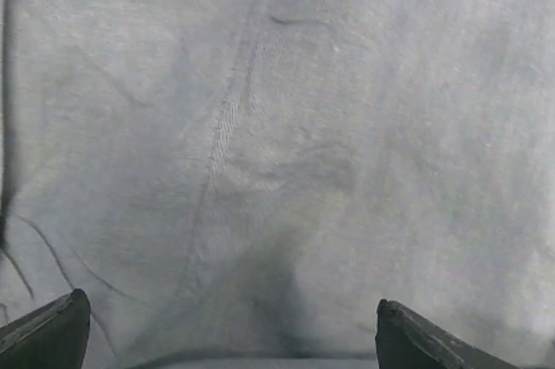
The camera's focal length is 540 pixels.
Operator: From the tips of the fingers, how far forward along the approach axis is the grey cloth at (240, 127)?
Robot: about 10.0 centimeters
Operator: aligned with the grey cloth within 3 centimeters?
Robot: yes
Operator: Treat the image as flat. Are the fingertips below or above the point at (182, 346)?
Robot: above
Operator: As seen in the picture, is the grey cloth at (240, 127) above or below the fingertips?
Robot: above
